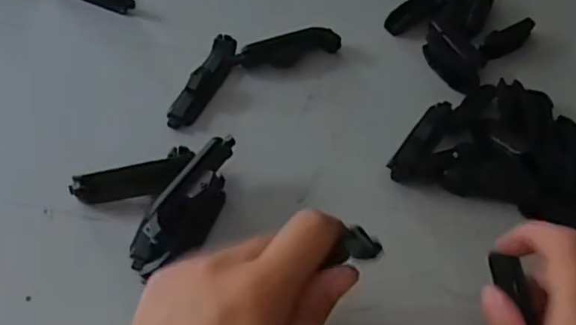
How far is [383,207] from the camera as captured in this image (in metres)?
0.347

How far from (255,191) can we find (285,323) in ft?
0.454

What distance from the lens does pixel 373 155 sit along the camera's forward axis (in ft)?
1.193

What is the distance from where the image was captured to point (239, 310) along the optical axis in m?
0.212

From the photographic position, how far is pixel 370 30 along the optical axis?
0.424 m

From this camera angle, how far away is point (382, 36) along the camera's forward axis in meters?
0.422

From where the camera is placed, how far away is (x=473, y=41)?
1.357 ft

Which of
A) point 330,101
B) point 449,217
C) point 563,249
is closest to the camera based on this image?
point 563,249

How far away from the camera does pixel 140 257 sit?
31.4 cm

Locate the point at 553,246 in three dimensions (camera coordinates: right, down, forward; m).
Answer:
(0.121, 0.038, 0.258)

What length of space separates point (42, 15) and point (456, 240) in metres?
0.324

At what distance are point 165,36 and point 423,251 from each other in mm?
236

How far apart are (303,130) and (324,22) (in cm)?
10.0

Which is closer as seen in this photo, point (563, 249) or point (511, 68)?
point (563, 249)

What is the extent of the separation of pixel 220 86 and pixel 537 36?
9.35 inches

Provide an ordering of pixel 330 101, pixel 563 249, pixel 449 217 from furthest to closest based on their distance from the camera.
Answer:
pixel 330 101 → pixel 449 217 → pixel 563 249

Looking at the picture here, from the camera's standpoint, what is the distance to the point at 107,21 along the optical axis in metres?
0.419

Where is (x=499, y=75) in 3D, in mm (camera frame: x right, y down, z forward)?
(148, -60, 401)

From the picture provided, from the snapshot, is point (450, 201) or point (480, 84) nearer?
point (450, 201)

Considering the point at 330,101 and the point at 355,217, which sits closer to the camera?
the point at 355,217

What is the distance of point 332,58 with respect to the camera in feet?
1.340

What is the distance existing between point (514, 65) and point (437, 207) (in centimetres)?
13.6

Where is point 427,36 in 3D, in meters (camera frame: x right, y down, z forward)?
(0.100, -0.090, 0.416)
